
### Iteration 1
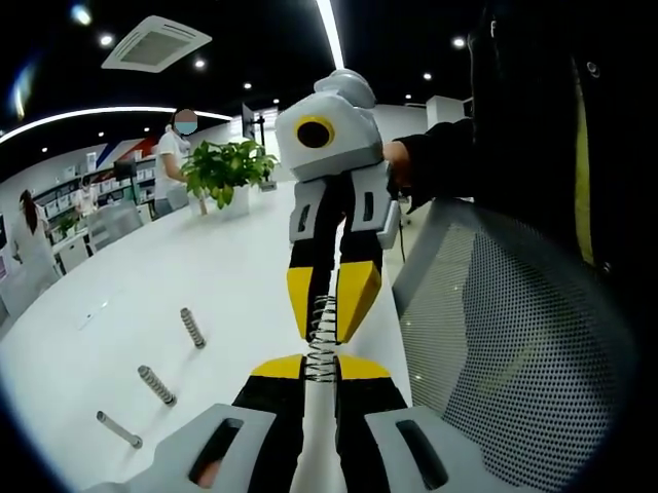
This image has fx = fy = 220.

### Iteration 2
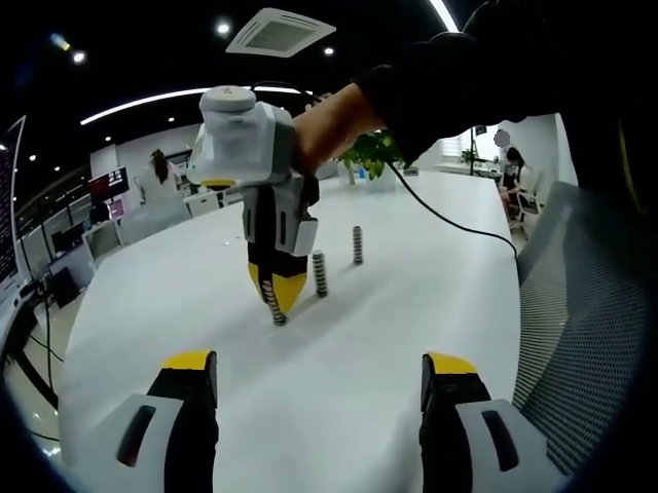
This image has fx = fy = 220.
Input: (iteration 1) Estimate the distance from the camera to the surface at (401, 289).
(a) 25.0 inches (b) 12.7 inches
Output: b
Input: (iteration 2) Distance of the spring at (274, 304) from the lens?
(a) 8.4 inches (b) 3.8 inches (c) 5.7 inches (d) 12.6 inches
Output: a
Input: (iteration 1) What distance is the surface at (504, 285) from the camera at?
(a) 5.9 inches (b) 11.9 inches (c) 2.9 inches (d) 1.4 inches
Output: a
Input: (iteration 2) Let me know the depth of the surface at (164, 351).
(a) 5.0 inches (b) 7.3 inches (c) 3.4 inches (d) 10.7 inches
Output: b
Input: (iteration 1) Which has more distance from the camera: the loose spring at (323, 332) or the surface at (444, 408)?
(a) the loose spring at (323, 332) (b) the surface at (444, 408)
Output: b
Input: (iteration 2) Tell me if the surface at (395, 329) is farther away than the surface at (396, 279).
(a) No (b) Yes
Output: a
